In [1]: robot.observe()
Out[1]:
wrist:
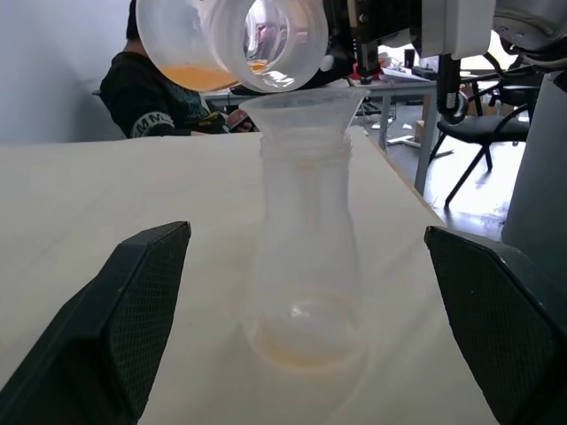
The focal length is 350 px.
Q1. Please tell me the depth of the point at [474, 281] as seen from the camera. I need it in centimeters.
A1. Close to 7.7 centimeters.

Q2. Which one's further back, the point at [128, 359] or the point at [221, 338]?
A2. That's the point at [221, 338].

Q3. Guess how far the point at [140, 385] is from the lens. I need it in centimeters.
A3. It's 6.8 centimeters away.

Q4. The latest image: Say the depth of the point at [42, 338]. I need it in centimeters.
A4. Depth: 5.6 centimeters.

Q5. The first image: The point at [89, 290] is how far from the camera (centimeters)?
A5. I'd say 6.3 centimeters.

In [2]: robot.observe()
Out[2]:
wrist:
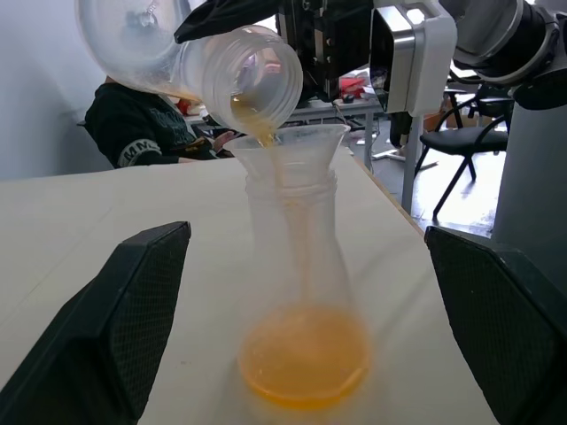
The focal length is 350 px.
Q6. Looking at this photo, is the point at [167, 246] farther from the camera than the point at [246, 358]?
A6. No

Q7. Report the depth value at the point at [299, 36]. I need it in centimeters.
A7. 18.5 centimeters or so.

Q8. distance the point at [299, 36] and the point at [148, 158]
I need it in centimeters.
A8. Estimated: 80.1 centimeters.

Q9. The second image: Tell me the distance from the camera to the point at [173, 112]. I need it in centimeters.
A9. It's roughly 106.6 centimeters from the lens.

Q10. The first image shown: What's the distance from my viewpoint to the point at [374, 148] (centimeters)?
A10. That's 60.2 centimeters.

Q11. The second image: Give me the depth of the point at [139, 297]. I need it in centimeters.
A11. Roughly 6.6 centimeters.

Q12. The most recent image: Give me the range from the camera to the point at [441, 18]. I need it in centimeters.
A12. 13.0 centimeters.

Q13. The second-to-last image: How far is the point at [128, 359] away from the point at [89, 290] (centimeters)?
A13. Just about 1.4 centimeters.

